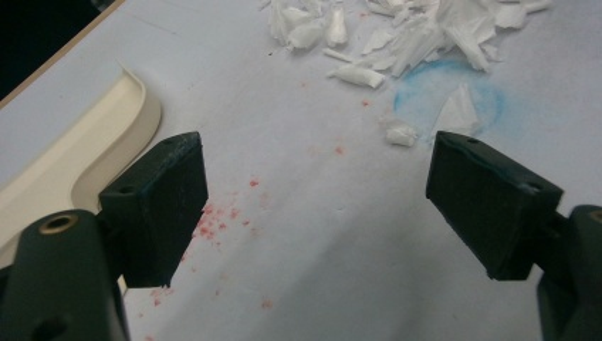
Estimate depth: the surface at x=560, y=235. (Unit: mm) Roughly is fine. Along the camera's viewing axis, the surface at x=560, y=235 is 67 mm out.
Tell me how far into the scene the surface at x=71, y=47 sits, measured from the camera. (Unit: mm) Roughly is fine. The depth of the surface at x=71, y=47 is 375 mm.
From the viewpoint of this shot, is the surface at x=47, y=80 under 100 mm away? no
From the camera, how far is the surface at x=332, y=284 in mm? Roughly is fine. The camera is separated from the surface at x=332, y=284 by 118 mm.
